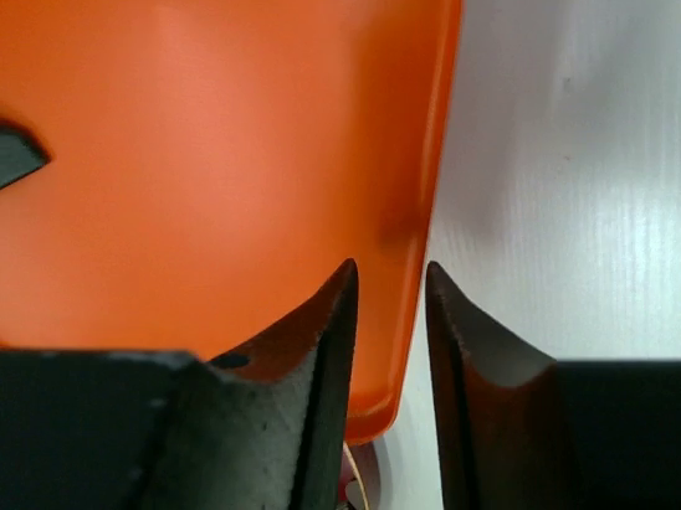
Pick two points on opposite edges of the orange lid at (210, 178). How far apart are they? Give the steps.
Real span ≈ 14.4 cm
Edge pixels: (25, 178), (435, 178)
Apparent span = 435 − 25 = 410 px
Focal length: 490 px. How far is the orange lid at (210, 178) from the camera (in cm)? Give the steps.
Depth = focal length × real span / apparent span = 490 × 14.4 / 410 = 17.2 cm
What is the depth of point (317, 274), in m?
0.196
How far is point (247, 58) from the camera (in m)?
0.168
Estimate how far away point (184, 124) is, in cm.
17.3
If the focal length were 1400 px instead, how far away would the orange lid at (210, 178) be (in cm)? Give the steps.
Depth = focal length × real span / apparent span = 1400 × 14.4 / 410 = 49.2 cm
